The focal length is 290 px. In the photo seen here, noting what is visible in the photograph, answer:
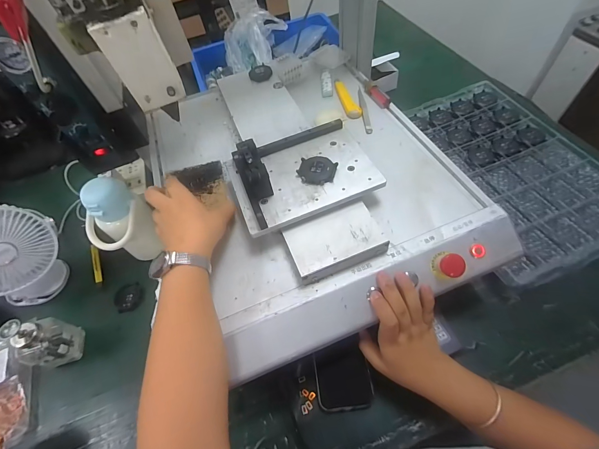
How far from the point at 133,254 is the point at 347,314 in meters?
0.432

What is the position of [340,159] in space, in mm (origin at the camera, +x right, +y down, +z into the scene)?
(60, -96, 434)

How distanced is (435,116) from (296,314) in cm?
58.2

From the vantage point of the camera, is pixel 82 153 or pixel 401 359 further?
pixel 82 153

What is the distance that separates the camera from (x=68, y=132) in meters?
0.487

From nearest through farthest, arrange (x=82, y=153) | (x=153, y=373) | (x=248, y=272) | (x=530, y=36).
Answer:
(x=153, y=373), (x=248, y=272), (x=82, y=153), (x=530, y=36)

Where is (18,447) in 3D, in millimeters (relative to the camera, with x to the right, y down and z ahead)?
(-409, 326, 429)

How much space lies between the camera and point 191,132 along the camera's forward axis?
573 millimetres

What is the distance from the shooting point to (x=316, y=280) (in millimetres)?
372

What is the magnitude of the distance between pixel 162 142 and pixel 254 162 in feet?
0.937

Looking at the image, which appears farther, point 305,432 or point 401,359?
point 305,432

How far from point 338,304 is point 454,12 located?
4.815 ft

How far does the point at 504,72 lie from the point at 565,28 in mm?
232

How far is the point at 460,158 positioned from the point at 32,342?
82.7cm

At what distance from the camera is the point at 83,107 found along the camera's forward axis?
477 millimetres

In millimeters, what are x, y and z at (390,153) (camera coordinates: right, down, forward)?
(149, -117, 485)

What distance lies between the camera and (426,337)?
371mm

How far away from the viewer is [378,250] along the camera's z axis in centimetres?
38.5

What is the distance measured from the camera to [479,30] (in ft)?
3.957

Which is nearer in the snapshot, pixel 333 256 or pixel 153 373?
pixel 153 373

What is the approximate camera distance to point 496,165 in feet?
1.972

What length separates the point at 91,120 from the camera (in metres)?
0.493

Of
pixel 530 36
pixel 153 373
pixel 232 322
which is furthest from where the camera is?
pixel 530 36
